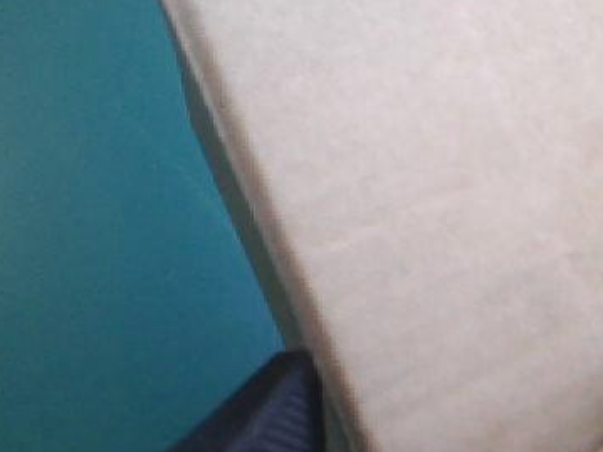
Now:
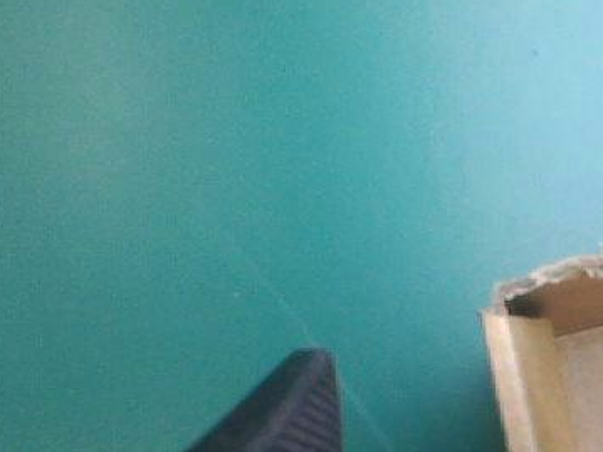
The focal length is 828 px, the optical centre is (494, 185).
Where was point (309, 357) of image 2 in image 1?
on the gripper
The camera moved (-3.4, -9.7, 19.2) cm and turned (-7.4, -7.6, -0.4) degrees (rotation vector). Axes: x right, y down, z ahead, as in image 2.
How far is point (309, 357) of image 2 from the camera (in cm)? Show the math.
Match in image 1: it moves with the camera, so can't triangulate
Depth by eye ≈ 11.2 cm
